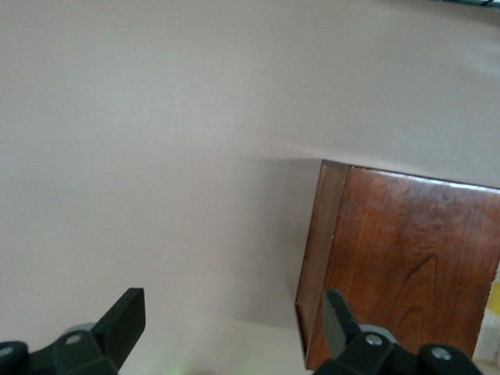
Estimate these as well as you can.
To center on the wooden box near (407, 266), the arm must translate right.
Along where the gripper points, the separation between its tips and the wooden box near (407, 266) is 30 centimeters.
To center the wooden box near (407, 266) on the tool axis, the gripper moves 25 centimeters right and 8 centimeters down.
